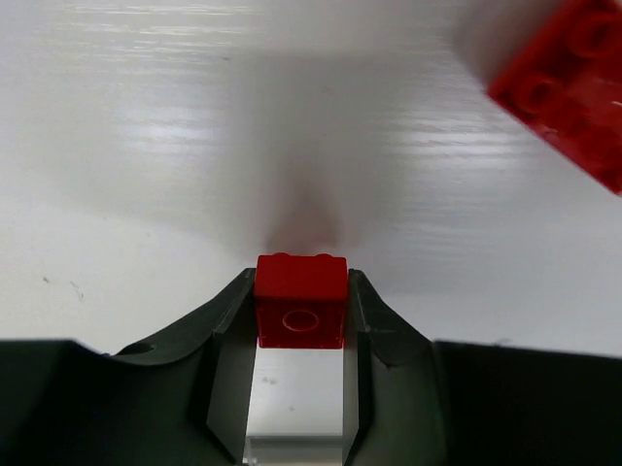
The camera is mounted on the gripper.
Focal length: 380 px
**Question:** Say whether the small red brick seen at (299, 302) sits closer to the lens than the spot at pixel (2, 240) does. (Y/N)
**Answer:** Y

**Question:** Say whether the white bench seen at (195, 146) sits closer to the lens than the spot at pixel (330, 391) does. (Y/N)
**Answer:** Y

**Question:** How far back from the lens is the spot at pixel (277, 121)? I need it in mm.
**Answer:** 123

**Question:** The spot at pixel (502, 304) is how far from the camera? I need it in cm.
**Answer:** 19

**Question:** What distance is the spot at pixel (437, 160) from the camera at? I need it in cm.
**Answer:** 13

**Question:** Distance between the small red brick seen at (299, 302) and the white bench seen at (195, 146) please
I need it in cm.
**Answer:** 6

